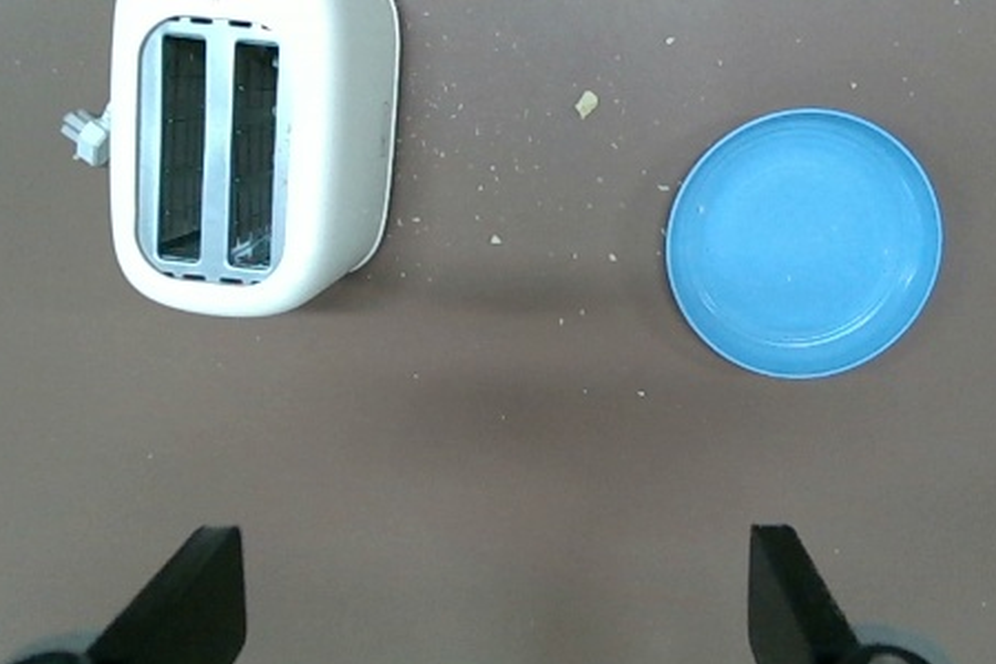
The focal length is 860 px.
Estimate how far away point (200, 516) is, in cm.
69.5
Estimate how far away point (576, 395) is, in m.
0.666
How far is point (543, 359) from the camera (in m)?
0.662
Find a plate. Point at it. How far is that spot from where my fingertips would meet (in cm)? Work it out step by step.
Where the fingertips would meet: at (500, 543), depth ≈ 16.4 cm
Plate: at (804, 220), depth ≈ 63.2 cm
Ahead = object depth - fingertip depth = 63.2 - 16.4 = 46.8 cm
Right of the fingertips ≈ 19.5 cm
Down from the fingertips ≈ -6.2 cm
Total distance = sqrt(ahead^2 + right^2 + down^2) = sqrt(46.8^2 + 19.5^2 + (-6.2)^2) = 51.1 cm
